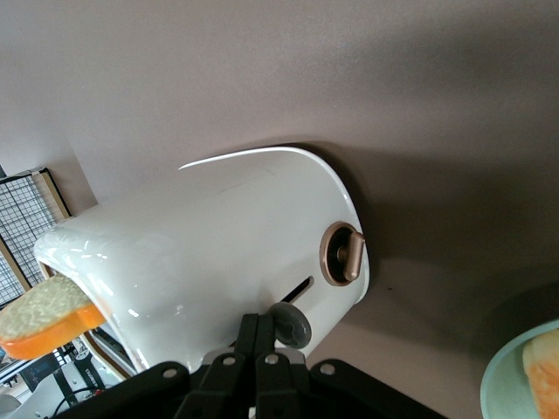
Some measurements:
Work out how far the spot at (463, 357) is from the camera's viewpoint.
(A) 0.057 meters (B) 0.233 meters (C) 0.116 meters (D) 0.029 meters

B

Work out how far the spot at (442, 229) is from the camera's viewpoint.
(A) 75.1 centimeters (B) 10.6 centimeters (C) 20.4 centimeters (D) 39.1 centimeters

C

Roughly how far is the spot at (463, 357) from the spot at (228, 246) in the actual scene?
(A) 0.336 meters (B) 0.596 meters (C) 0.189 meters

C

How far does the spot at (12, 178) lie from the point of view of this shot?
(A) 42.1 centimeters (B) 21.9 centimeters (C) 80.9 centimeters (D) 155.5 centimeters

C

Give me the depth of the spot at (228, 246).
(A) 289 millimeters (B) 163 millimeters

B

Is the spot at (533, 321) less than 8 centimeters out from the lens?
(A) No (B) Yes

A

